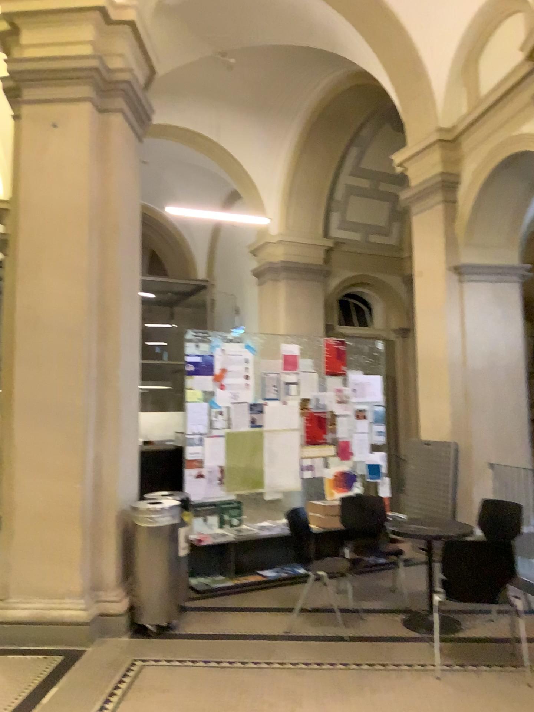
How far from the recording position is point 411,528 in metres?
4.29

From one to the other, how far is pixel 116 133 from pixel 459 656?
180 inches

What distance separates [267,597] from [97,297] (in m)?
2.77

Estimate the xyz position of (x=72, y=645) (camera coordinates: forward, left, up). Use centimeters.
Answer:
(401, 133, -197)

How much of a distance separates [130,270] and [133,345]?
24.4 inches

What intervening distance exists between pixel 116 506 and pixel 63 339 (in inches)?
52.9

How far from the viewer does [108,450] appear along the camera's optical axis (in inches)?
177

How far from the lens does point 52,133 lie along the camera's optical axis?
178 inches

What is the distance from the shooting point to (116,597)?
4.39 metres

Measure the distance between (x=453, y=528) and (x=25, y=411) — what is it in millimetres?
3210

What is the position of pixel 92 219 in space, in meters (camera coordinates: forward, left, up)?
(4.48, 1.33, 1.01)

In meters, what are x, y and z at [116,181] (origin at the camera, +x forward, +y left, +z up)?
(4.74, 1.21, 1.39)

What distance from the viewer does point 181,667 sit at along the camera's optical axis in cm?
369

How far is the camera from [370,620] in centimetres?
436

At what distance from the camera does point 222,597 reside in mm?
4848

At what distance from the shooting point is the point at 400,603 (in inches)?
182

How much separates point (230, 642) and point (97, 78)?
4.29 m

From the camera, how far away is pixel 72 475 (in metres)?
4.26
